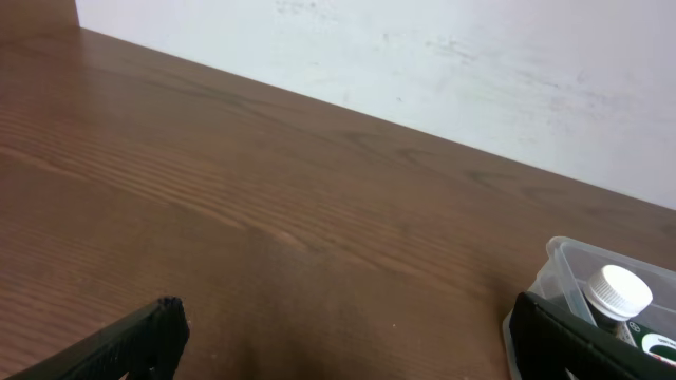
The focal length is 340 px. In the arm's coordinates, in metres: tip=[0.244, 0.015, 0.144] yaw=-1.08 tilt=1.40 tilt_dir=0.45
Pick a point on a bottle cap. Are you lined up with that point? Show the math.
Bottle cap: pixel (619, 289)
Spot straight below the gripper: below the picture
Offset right in the picture: about 0.191 m
Offset up in the picture: about 0.078 m
Picture right, in the arm's axes = (cos(yaw), sin(yaw)) = (cos(-1.08), sin(-1.08)) = (0.471, -0.882)
Picture up, in the arm's axes = (-sin(yaw), cos(yaw)) = (0.882, 0.471)
Move = offset right * picture right + offset up * picture up = 0.191 * (0.471, -0.882) + 0.078 * (0.882, 0.471) = (0.159, -0.132) m
Target = tip + move = (0.244, 0.015) + (0.159, -0.132) = (0.403, -0.117) m
Length of the move = sqrt(0.159^2 + (-0.132)^2) = 0.207 m
Lined up (within 0.02 m)? 0.207 >= 0.02, so no
